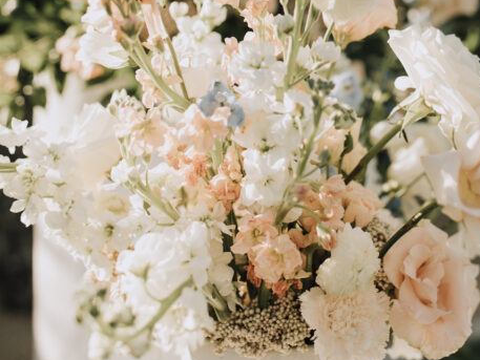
[request] what depth is the blush carnation at pixel <348, 327> at
Report lengths in inches. Digits only.
[reply] 41.6
